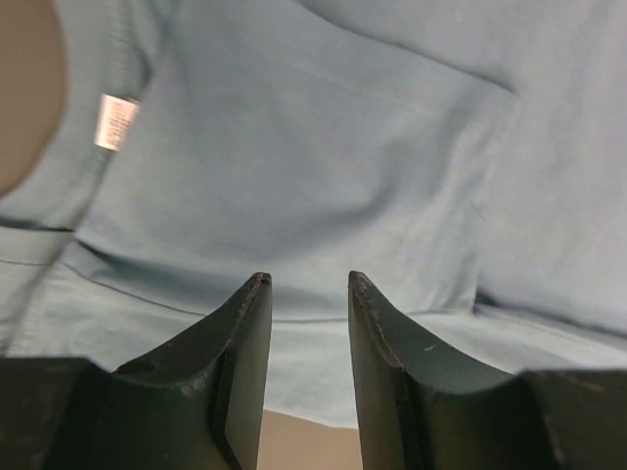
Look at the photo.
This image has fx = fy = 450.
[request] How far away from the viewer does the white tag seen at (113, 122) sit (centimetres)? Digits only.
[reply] 21.3
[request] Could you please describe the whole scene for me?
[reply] A grey-blue cloth item with folds and seams covers most of the view, with a small pale tag attached near the upper left. Parts of a plain brownish surface show at the left edge and along the bottom. Two dark gripper fingers reach in from the bottom of the frame.
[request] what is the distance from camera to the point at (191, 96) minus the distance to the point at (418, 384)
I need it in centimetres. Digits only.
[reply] 15.0
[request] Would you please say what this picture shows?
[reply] The picture shows a piece of grey-blue fabric, partly folded, lying on a brownish surface beneath the two dark fingers of a gripper.
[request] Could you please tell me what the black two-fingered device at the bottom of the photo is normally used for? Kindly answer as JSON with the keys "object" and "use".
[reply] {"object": "gripper", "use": "grasping and holding objects"}
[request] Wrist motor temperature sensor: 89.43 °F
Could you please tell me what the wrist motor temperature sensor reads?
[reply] The wrist motor temperature sensor reads 89.43 °F.
